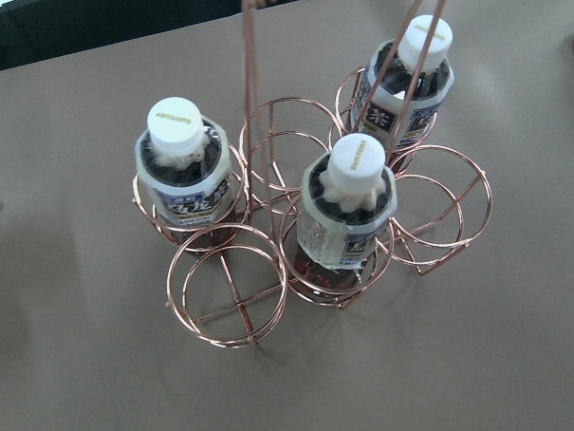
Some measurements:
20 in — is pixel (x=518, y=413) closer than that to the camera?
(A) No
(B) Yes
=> (B) Yes
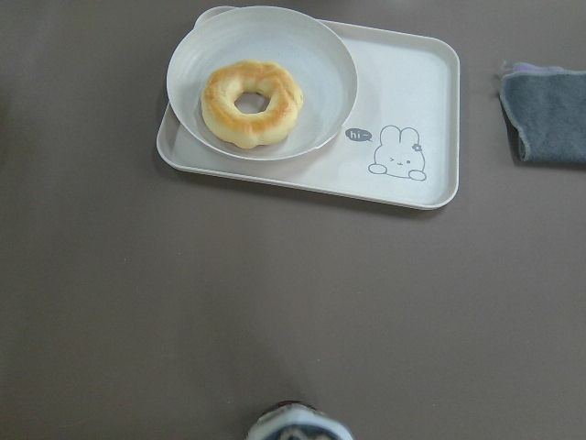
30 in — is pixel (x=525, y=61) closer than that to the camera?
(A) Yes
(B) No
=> (A) Yes
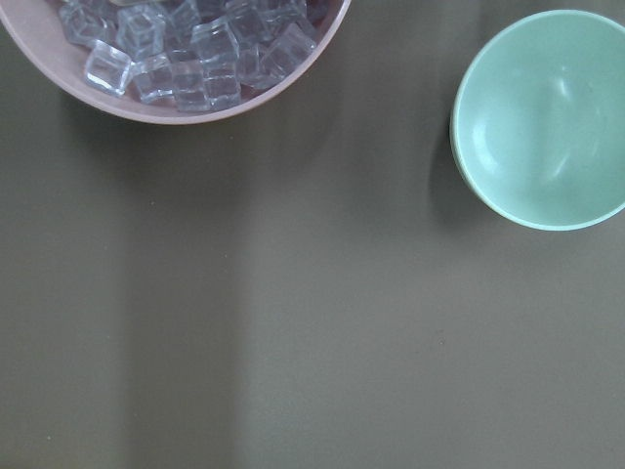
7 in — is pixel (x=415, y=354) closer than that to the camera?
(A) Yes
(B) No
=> (B) No
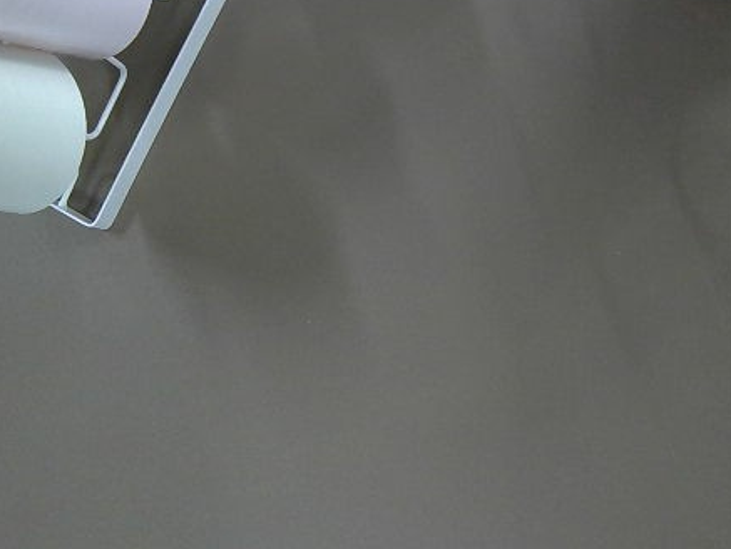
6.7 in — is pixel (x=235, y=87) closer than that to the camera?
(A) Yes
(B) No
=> (B) No
